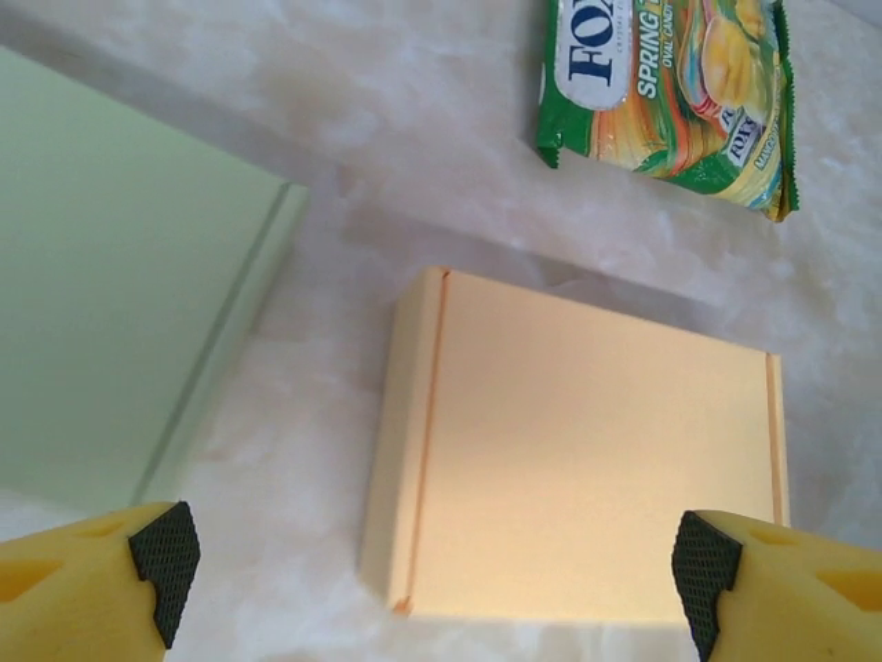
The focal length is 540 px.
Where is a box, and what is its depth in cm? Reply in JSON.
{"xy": [556, 430], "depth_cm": 17.5}
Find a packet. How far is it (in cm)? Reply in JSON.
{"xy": [671, 90], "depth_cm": 25.0}
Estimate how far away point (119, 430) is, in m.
0.134
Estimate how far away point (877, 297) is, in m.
0.313
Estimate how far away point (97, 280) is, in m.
0.139
